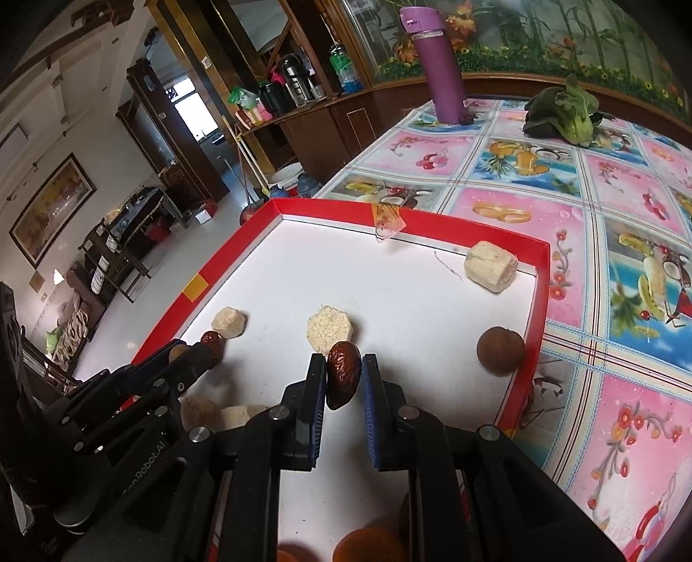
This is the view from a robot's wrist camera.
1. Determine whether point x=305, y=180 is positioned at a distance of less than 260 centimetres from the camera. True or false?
True
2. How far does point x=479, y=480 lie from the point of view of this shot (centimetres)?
5
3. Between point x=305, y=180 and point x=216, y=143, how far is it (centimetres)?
327
